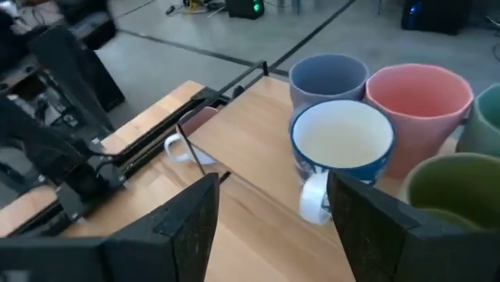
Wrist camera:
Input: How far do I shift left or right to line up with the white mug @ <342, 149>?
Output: For the white mug @ <342, 149>: 6.2 centimetres right.
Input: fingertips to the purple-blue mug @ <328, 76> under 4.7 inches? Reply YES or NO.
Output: NO
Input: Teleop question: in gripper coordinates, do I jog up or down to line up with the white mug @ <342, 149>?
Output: Move the gripper down.
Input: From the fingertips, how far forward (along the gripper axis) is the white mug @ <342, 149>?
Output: 8.9 centimetres in the pointing direction.
